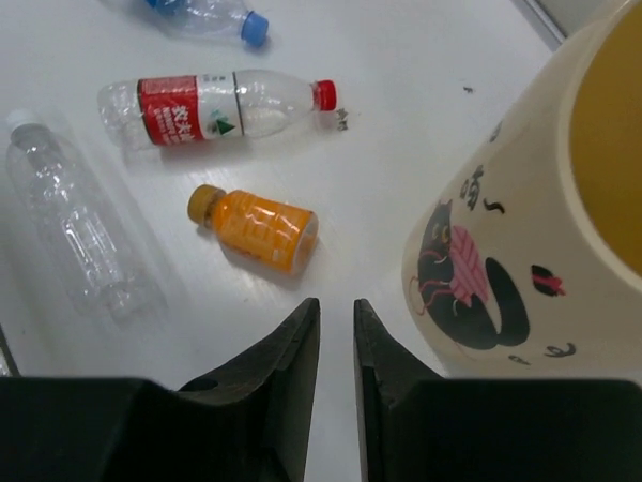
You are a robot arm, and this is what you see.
If a person nudged the bottle at (146, 113) into line with the gripper, toward which side of the image would they nudge it? Answer: right
Versus the blue cap at (255, 27), is the bottle at (146, 113) further right or further left in the image? Answer: left
In the image, does the bottle at (146, 113) appear up or down from the blue cap at (255, 27)? Answer: down
If the gripper moves 0.6 m straight forward, do its fingertips overshoot the position level with the bottle at (146, 113)? Answer yes or no. Answer: yes
